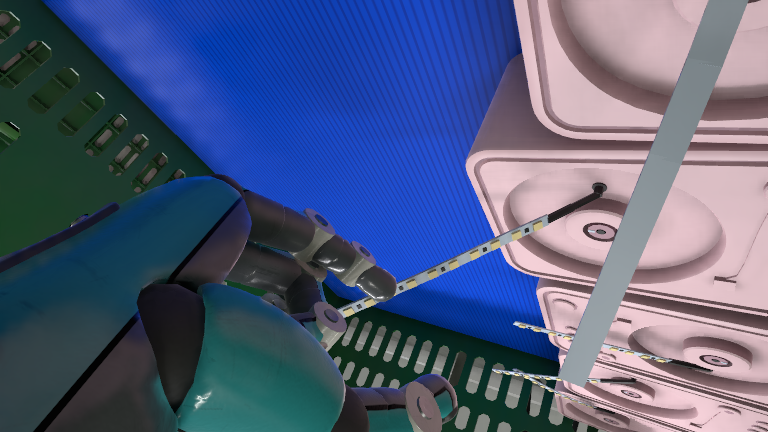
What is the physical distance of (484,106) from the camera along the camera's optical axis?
0.19 meters

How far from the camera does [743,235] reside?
12.1 cm

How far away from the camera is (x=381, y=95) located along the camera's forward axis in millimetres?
211

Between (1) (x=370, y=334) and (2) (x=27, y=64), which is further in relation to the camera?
(2) (x=27, y=64)

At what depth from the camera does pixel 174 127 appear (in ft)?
1.13

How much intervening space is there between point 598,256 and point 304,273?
0.12m

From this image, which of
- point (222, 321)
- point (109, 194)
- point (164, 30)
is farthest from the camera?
point (109, 194)

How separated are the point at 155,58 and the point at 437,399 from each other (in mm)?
274

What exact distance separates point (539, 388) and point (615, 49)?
9.338 feet

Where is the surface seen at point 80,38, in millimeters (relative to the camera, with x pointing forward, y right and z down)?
(290, -205, -120)

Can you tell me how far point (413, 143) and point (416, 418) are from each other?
0.17 m

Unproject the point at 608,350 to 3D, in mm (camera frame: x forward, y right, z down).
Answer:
(222, 116, 70)

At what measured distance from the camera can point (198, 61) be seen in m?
0.25

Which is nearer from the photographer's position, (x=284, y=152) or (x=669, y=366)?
(x=669, y=366)

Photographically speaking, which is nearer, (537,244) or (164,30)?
(537,244)

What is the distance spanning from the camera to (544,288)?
0.20 metres

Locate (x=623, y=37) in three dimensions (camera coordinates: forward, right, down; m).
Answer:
(0.096, 0.053, -0.040)

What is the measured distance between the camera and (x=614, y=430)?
1.167 ft

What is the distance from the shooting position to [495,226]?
0.17 m

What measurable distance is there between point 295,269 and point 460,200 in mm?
166

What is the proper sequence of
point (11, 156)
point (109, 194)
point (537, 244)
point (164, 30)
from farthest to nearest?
point (109, 194) → point (11, 156) → point (164, 30) → point (537, 244)

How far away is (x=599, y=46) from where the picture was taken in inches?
3.92

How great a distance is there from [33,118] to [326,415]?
0.32 metres
